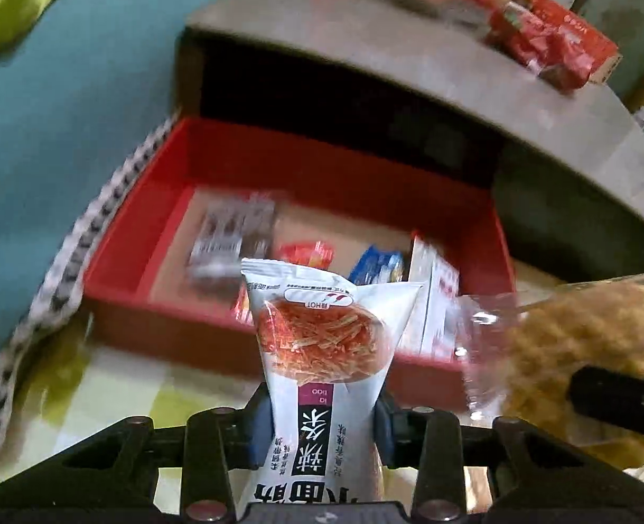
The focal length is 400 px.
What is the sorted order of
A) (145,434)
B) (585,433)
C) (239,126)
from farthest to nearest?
(239,126)
(585,433)
(145,434)

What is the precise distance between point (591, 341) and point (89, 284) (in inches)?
9.90

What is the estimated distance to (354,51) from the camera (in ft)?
0.935

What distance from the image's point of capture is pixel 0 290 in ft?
0.492

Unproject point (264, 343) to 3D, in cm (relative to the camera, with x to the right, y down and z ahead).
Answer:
(-2.2, 3.0, 14.5)

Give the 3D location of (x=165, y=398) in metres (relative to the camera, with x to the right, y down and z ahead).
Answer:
(-0.106, 0.090, 0.239)

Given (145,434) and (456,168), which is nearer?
(145,434)

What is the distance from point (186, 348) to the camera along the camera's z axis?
0.775 feet

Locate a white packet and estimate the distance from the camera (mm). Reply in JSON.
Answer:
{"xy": [327, 348], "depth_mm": 141}

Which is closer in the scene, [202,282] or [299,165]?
[202,282]

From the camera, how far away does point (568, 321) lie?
13.1cm

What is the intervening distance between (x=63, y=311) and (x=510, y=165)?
34.6 centimetres

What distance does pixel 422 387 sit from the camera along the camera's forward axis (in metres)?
0.245

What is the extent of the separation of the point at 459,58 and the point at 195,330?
35.9 cm

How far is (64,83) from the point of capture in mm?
194

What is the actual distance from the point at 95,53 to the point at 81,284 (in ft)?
0.537

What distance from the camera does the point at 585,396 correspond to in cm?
11.0

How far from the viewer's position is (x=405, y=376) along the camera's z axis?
23.3cm
